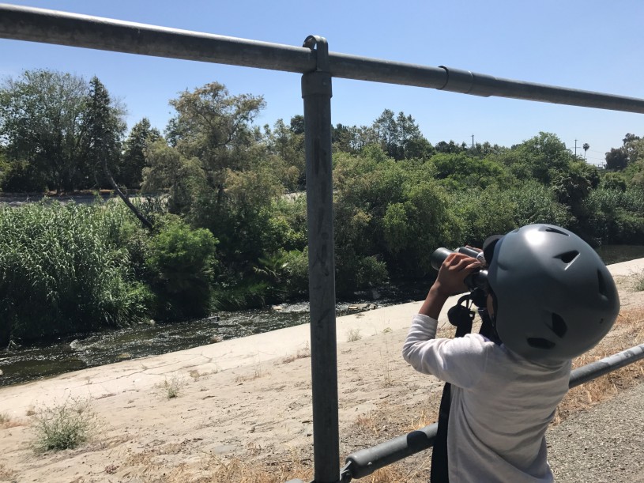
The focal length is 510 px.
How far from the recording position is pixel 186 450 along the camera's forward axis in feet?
17.1

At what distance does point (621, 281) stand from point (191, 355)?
12.8 meters

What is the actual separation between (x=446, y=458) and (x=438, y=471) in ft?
0.20

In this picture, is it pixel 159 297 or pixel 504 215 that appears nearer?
pixel 159 297

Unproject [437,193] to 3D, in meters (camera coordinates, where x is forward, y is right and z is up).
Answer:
(27.84, 6.25, 2.61)

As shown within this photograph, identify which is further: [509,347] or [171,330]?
[171,330]

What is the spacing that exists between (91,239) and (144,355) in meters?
7.14

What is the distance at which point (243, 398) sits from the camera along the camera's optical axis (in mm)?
7832

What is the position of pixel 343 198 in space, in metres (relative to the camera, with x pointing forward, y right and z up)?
(26.64, 1.11, 2.21)

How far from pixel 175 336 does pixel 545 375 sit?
18011 millimetres

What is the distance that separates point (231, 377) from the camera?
1005cm

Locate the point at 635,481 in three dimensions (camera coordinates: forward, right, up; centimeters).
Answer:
(333, 203, -155)

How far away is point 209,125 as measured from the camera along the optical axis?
1049 inches

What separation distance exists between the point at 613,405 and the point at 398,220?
22325 mm

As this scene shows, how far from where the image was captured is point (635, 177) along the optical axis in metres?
52.3

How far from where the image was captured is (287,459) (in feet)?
14.1

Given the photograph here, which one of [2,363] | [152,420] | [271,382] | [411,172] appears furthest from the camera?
[411,172]

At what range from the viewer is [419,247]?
2755cm

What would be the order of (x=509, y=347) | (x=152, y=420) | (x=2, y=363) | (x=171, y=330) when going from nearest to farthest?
(x=509, y=347) → (x=152, y=420) → (x=2, y=363) → (x=171, y=330)

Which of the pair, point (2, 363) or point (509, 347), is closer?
point (509, 347)

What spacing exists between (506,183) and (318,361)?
4868 centimetres

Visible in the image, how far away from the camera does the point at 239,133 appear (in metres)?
27.1

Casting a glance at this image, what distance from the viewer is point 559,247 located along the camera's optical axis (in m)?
1.69
